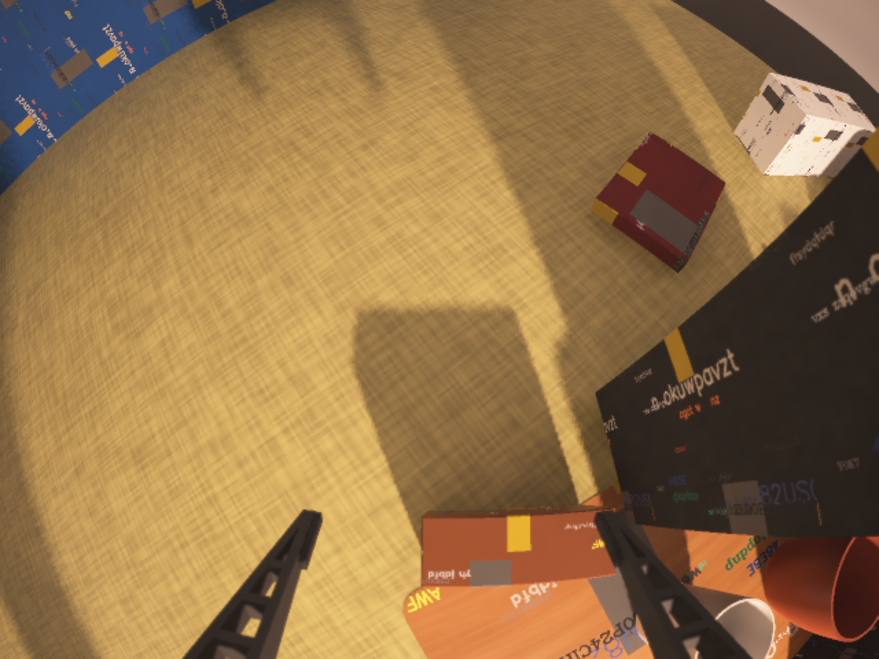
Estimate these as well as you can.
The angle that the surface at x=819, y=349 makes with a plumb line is 0°.
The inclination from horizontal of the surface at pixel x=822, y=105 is 0°.
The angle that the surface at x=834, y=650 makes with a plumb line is 0°.
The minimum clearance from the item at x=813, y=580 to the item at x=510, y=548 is 149 mm.
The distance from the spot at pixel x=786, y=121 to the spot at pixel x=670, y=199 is 186 mm.
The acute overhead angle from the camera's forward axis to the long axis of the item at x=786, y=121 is 84°.
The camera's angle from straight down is 22°.
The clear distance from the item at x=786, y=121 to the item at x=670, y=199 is 91 mm.
